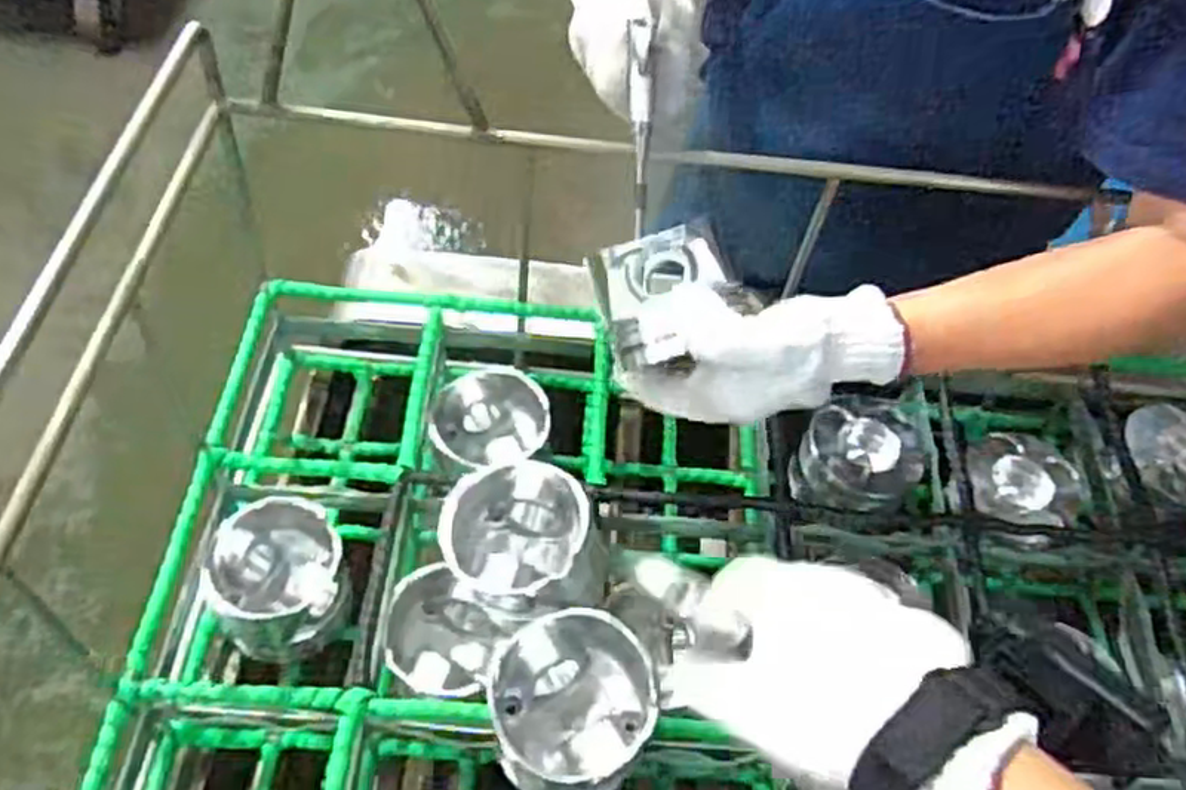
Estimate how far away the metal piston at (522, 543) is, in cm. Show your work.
Opposite edges: (442, 557), (592, 519)
Real size ≈ 9.6 cm
Size in pixels = √((592 − 442)² + (557 − 519)²) = 155 px
Focal length ≈ 960 px
Depth = focal length × real size ÷ size in pixels = 960 × 9.6 ÷ 155 = 59.5 cm
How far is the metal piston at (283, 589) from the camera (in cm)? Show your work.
Opposite edges: (277, 495), (277, 664)
Real size ≈ 11.7 cm
Size in pixels = 664 − 495 = 169 px
Depth = focal length × real size ÷ size in pixels = 960 × 11.7 ÷ 169 = 66.5 cm
